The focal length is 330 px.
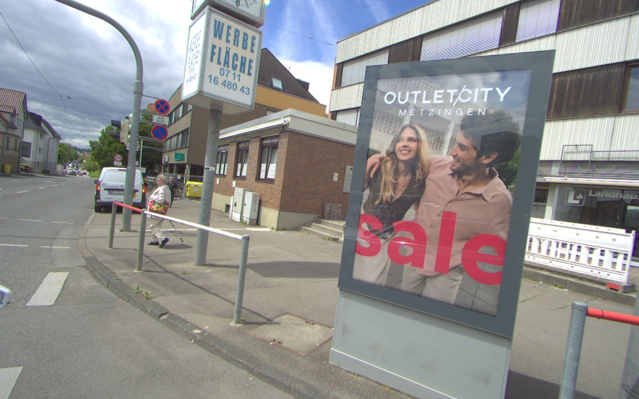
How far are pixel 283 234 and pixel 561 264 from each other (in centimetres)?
762

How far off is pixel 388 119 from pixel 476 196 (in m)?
0.94

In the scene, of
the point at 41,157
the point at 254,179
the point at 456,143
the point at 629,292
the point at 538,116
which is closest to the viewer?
the point at 538,116

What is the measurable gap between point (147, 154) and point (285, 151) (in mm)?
39070

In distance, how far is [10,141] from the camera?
4625 centimetres

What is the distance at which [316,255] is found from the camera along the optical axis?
7.84 metres

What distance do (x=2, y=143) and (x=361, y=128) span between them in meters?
58.1

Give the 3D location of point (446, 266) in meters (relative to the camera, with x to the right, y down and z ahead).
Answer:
(0.97, 0.50, 2.52)

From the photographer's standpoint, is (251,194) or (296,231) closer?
(296,231)

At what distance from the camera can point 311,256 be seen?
25.2 ft

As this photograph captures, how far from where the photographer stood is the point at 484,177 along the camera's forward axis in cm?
242

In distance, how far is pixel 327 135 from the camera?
499 inches

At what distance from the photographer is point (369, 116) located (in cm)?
290

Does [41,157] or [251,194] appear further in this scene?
[41,157]

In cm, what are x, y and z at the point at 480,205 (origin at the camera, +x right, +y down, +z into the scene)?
(120, 4, 244)

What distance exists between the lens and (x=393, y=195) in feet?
9.05

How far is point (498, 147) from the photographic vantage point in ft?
7.81

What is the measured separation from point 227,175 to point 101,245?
35.5ft

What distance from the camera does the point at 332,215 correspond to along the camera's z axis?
42.2 ft

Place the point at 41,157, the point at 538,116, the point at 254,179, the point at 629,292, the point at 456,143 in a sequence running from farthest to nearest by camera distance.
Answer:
the point at 41,157 > the point at 254,179 > the point at 629,292 > the point at 456,143 > the point at 538,116

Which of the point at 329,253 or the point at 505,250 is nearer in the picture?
the point at 505,250

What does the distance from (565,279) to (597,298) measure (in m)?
0.64

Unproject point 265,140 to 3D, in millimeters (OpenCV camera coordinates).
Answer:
(-2280, -2378, 13938)
